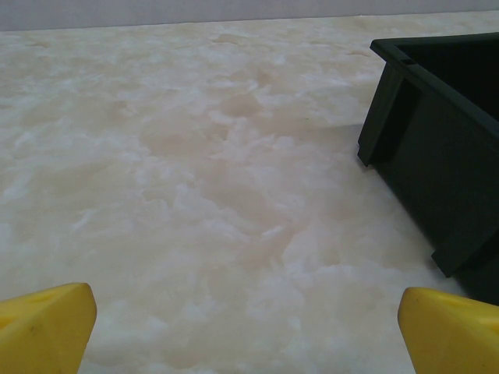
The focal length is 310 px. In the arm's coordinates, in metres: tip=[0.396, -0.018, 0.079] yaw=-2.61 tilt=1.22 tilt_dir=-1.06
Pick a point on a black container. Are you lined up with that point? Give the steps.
Black container: pixel (429, 138)
Spot straight below the gripper: (238, 362)
Error right in the image ≈ 0.102 m
Error up in the image ≈ 0.099 m
Image right, in the arm's axes = (cos(yaw), sin(yaw)) = (cos(-2.61), sin(-2.61)) = (-0.862, -0.507)
Image up, in the arm's axes = (-sin(yaw), cos(yaw)) = (0.507, -0.862)
Move = error right × image right + error up × image up = 0.102 × (-0.862, -0.507) + 0.099 × (0.507, -0.862) = (-0.038, -0.137) m
Goal = tip + move = (0.396, -0.018) + (-0.038, -0.137) = (0.358, -0.155) m
Length of the move = √((-0.038)² + (-0.137)²) = 0.142 m
Lined up (within 0.02 m)? 0.142 ≥ 0.02, so no
